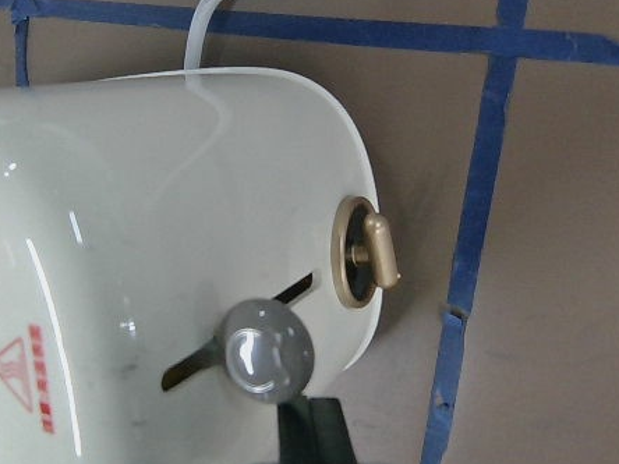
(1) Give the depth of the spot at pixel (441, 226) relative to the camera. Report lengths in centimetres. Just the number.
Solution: 26.0
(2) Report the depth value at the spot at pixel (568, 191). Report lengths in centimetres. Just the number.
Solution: 23.8
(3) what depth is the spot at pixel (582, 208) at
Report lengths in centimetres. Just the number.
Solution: 23.8
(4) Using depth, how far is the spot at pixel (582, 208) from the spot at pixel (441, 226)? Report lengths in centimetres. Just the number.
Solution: 5.0
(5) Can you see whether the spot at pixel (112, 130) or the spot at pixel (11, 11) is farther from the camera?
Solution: spot at pixel (11, 11)
